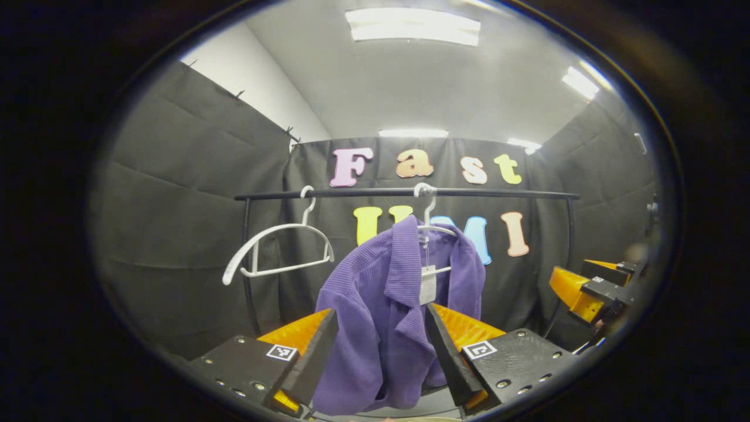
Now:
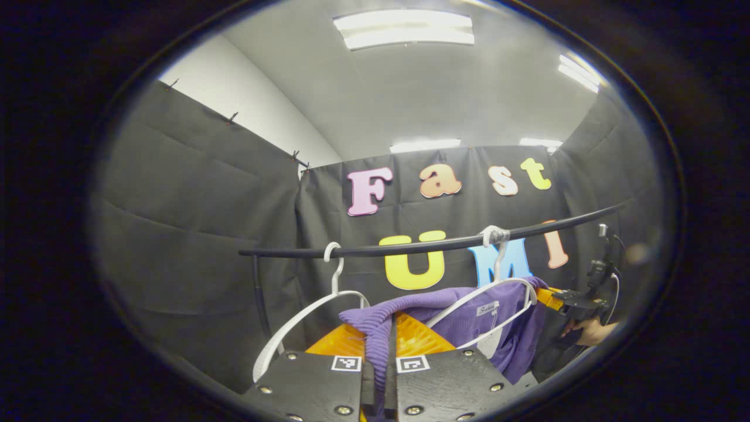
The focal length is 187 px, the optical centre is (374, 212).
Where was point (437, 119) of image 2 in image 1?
[428, 111]
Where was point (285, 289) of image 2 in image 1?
[266, 249]
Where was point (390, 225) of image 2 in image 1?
[365, 198]
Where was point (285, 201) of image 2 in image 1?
[275, 169]
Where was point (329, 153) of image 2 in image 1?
[321, 133]
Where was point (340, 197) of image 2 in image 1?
[324, 169]
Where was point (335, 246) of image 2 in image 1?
[309, 189]
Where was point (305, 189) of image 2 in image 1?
[294, 160]
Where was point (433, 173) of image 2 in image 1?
[410, 157]
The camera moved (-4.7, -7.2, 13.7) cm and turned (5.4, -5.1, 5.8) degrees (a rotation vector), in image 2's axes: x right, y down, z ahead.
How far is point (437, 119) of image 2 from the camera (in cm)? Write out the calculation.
In image 1: (428, 111)
Lens distortion: too large to triangulate
Depth by eye ≈ 210.5 cm
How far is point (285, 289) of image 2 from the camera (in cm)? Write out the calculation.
In image 1: (266, 249)
Lens distortion: too large to triangulate
Depth by eye ≈ 89.0 cm
